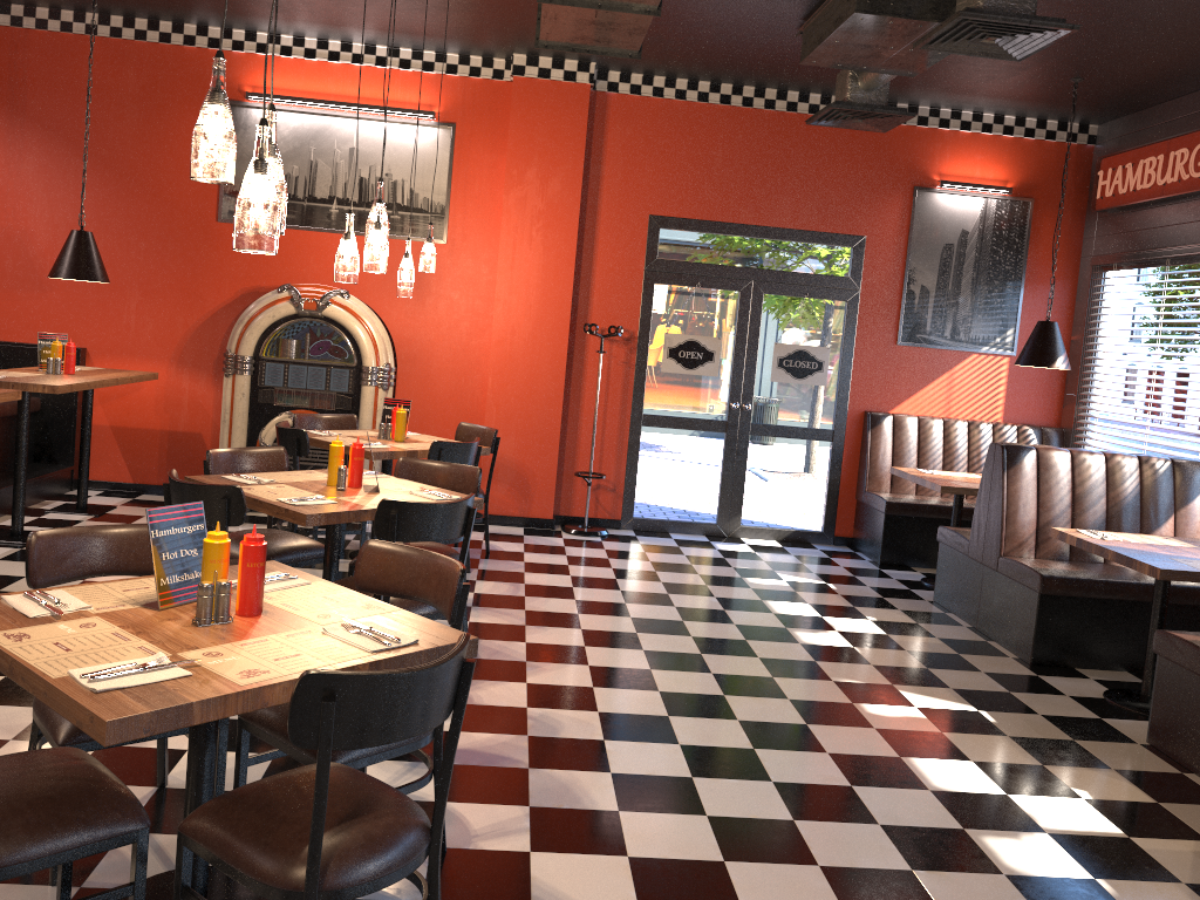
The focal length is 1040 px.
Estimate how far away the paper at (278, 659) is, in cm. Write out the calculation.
Edges: (182, 654), (374, 658)
Real size ≈ 44.8 cm
Size in the image = √((374 - 182)² + (658 - 654)²) = 192 px
Distance = focal length · real size / size in the image = 1040 · 44.8 / 192 = 242.7 cm
